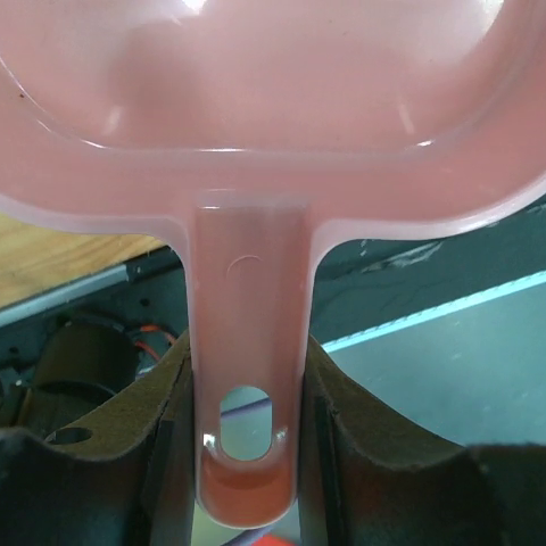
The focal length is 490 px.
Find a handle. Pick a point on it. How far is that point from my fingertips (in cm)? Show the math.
Where the fingertips would meet: pixel (248, 335), depth ≈ 14.9 cm
Handle: pixel (249, 272), depth ≈ 10.4 cm
Ahead = object depth − fingertip depth = 10.4 − 14.9 = -4.5 cm
Right of the fingertips ≈ 0.1 cm
Down from the fingertips ≈ -1.9 cm
Straight-line distance = √(ahead² + right² + down²) = √((-4.5)² + 0.1² + (-1.9)²) = 4.9 cm
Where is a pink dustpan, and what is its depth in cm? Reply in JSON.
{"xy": [259, 130], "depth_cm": 11.9}
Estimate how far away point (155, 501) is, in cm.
6.1
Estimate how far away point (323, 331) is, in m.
0.352
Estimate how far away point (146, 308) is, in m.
0.330
